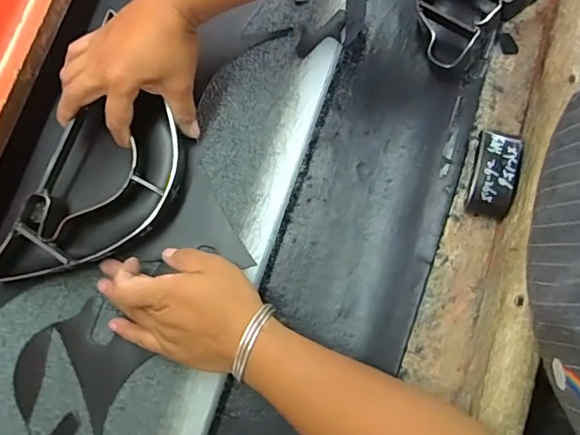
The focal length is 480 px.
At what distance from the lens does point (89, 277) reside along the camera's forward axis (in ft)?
1.461

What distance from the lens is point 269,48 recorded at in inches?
18.58

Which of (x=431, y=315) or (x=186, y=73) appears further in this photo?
(x=431, y=315)

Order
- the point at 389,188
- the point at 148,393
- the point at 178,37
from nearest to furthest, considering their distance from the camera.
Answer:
the point at 178,37, the point at 148,393, the point at 389,188

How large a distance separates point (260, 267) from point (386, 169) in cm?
15.5

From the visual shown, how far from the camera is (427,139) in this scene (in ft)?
1.557

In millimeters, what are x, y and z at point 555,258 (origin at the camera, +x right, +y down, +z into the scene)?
(152, 23, 283)

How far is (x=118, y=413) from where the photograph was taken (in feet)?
1.376

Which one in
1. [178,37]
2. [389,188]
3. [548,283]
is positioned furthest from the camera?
[389,188]

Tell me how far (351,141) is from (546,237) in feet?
0.748

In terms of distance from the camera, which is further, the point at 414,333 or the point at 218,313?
the point at 414,333

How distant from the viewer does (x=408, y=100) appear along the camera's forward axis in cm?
48.6

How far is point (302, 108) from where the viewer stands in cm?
45.8

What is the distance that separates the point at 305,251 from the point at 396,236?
0.086 meters

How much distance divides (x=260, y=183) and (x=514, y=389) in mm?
265

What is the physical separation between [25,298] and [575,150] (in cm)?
45.6

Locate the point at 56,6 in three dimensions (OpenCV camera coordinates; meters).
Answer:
(-0.218, -0.197, 0.429)

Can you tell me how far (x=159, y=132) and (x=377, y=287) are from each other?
249mm

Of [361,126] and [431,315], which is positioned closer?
[431,315]

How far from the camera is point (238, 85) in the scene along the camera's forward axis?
468mm

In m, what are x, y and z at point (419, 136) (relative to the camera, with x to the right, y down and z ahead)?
(0.128, -0.080, 0.477)

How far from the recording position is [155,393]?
421mm

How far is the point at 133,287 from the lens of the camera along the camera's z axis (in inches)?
14.97
